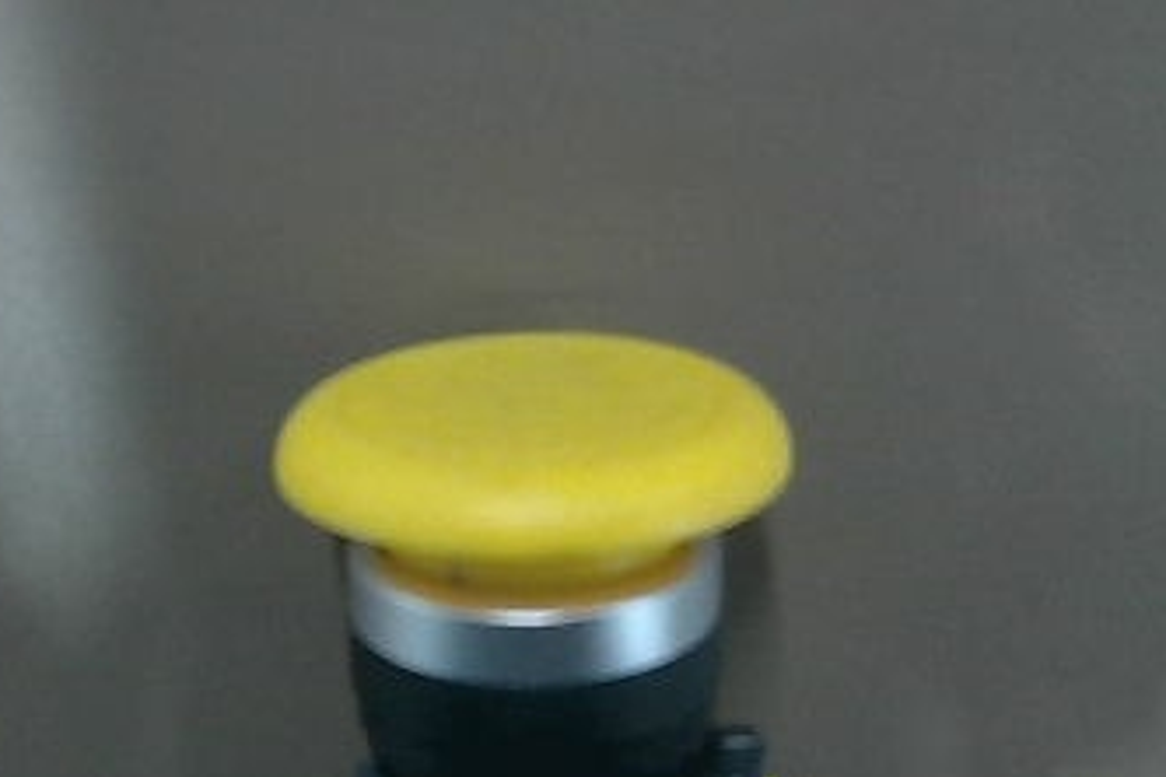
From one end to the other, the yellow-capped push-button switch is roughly 40 millimetres.
